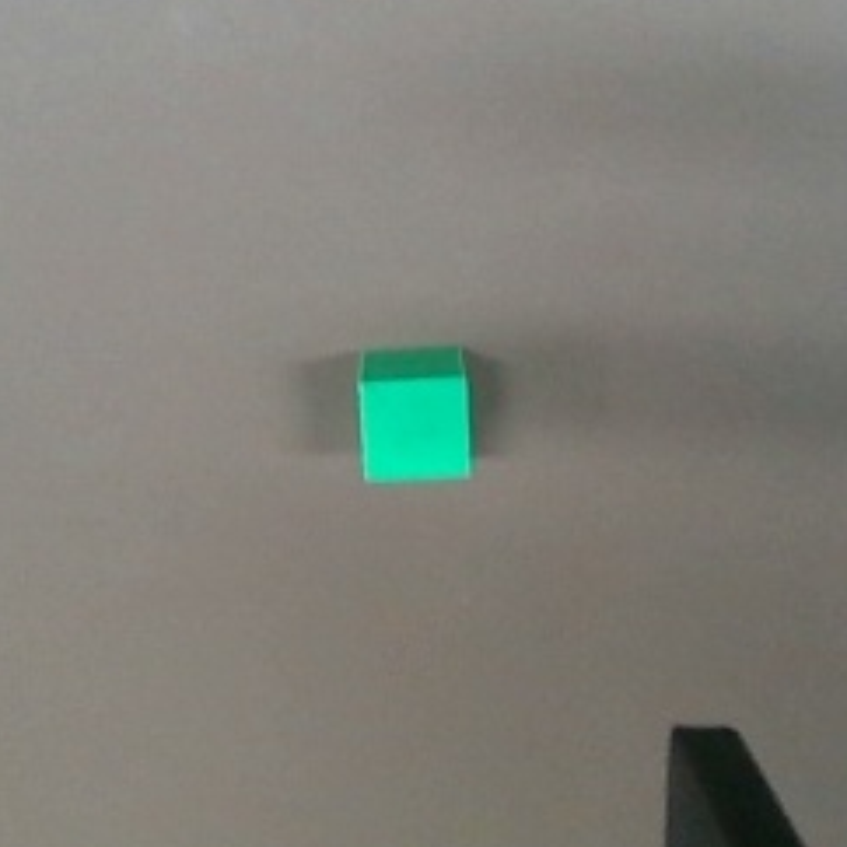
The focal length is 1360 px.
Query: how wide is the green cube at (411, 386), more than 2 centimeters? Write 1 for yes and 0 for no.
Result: 1
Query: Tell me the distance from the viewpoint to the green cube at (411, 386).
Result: About 0.417 meters from the camera.
